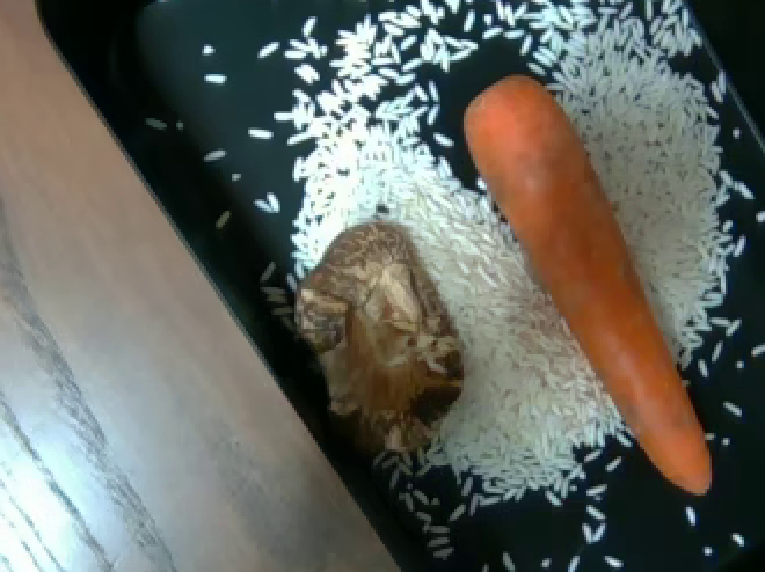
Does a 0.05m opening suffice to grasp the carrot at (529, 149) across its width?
yes
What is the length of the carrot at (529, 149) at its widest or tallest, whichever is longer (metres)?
0.136
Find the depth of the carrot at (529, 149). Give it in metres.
0.208
